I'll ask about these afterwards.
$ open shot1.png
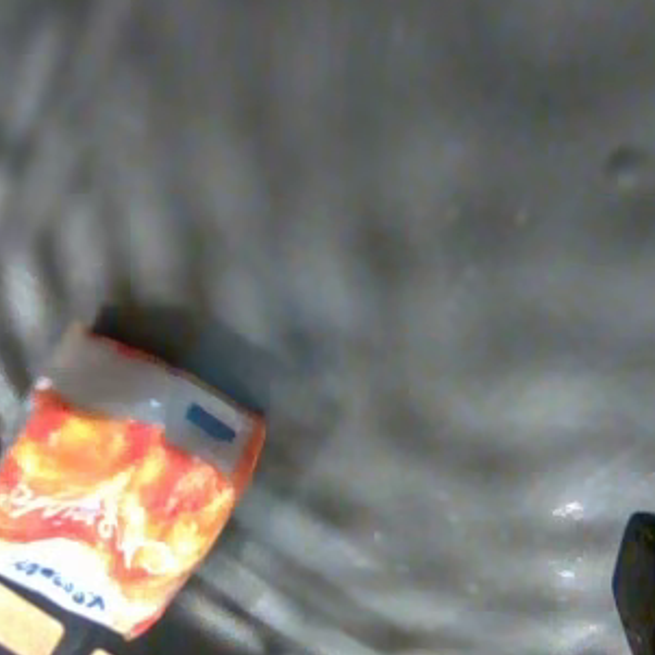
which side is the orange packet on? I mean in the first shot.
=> Left.
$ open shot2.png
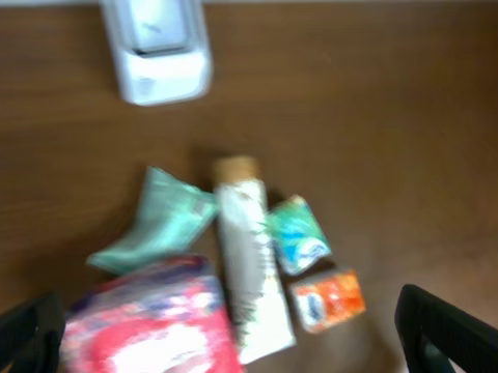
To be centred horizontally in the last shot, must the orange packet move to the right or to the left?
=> Left.
